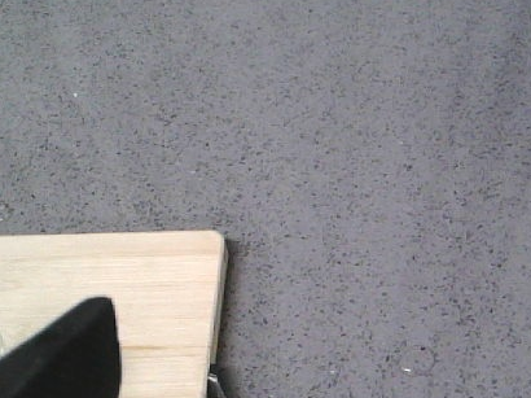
- Figure out the distance from the fingertips to the board @ (162,278). Use m.
- Estimated at 0.262 metres.
